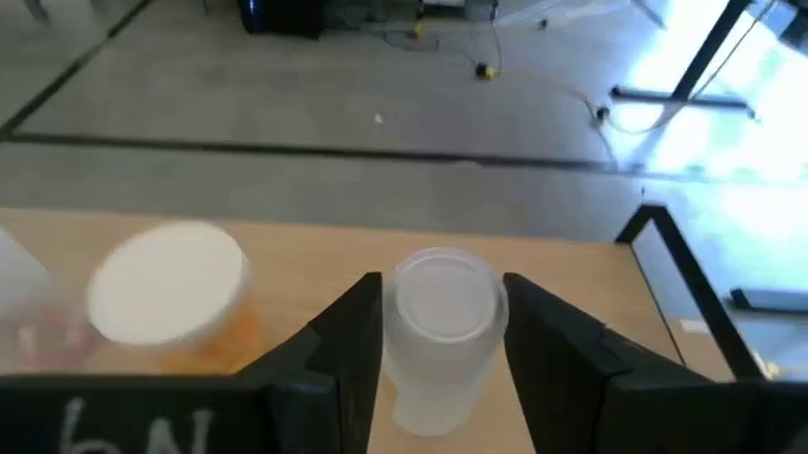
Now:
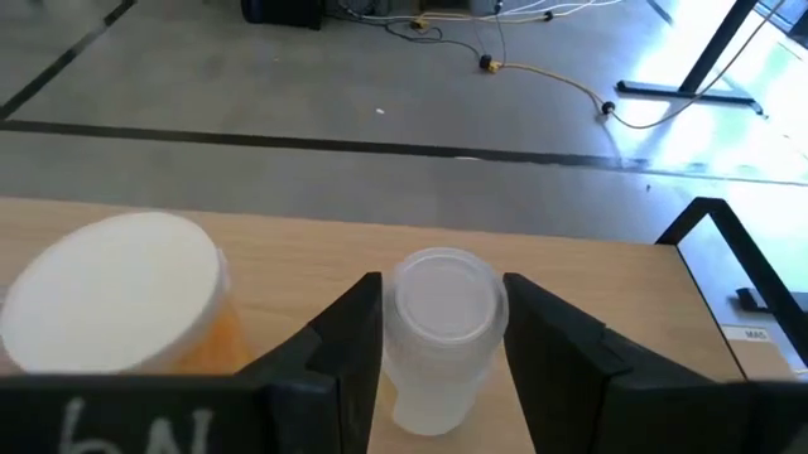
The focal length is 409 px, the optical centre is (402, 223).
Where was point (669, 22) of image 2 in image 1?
[662, 27]
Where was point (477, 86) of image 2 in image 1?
[474, 93]
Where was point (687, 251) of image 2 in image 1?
[640, 252]
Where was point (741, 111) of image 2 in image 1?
[735, 115]
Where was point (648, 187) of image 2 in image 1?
[643, 191]
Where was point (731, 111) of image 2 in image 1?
[725, 115]
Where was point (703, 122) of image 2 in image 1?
[698, 127]
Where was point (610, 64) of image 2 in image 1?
[604, 71]
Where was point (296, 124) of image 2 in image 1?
[296, 132]
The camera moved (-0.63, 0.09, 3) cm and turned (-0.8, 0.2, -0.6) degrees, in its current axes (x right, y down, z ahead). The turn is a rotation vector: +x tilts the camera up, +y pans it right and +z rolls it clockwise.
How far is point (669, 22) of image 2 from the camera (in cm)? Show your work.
Same point in image 1: (662, 27)
Lens distortion: small
Corrected for the turn = (662, 27) rotated by (0.8, -0.2, 0.6) degrees = (664, 23)
Shift in x = 664 - 669 = -5 px, too small to triangulate
Depth: about 297.6 cm
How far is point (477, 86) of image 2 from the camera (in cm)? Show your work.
Same point in image 1: (474, 93)
Lens distortion: small
Corrected for the turn = (474, 93) rotated by (0.8, -0.2, 0.6) degrees = (474, 88)
Shift in x = 474 - 477 = -3 px, too small to triangulate
Depth: about 221.2 cm
